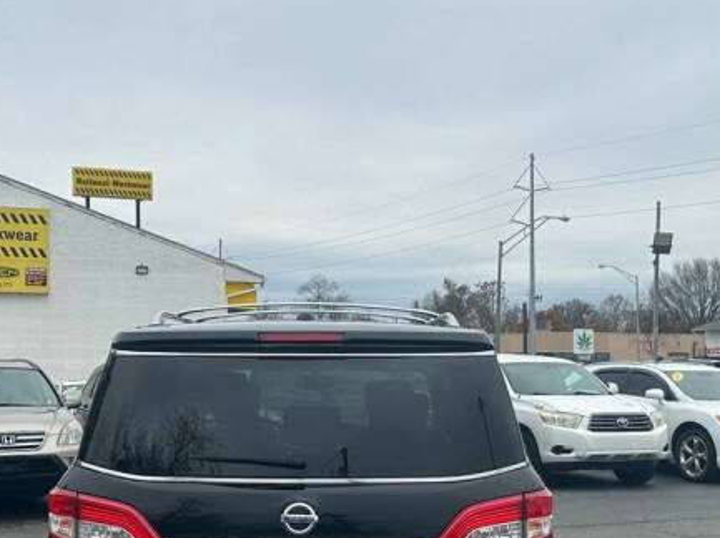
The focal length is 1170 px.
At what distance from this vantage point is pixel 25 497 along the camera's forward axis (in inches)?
484

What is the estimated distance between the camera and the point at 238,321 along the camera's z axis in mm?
4843

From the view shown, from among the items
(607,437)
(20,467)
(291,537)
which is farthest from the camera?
(607,437)

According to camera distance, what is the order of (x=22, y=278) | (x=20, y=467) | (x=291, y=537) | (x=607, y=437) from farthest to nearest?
(x=22, y=278)
(x=607, y=437)
(x=20, y=467)
(x=291, y=537)

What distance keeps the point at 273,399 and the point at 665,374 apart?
14.6 m

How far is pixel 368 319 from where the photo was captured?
5133 mm

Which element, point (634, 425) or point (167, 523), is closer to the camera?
point (167, 523)

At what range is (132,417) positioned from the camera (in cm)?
416

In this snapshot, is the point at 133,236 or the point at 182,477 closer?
the point at 182,477

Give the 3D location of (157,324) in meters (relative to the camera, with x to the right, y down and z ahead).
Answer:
(-0.83, 0.23, 4.76)

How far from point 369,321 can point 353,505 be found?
3.61 feet

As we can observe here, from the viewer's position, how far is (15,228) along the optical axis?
3344cm

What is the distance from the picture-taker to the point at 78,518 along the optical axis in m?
4.02

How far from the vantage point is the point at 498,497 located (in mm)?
4045

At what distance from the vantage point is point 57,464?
38.2 feet

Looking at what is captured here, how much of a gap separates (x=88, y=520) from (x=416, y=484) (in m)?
1.15

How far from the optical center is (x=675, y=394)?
17.4 metres

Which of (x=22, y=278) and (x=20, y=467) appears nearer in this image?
(x=20, y=467)

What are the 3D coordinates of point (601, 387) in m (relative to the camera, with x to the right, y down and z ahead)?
(3.44, 1.70, 16.70)

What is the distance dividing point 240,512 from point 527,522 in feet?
3.32

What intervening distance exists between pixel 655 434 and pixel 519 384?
2093mm

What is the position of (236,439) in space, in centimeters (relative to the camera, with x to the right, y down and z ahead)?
(-43, 60, 409)

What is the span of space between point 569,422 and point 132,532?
12026 millimetres
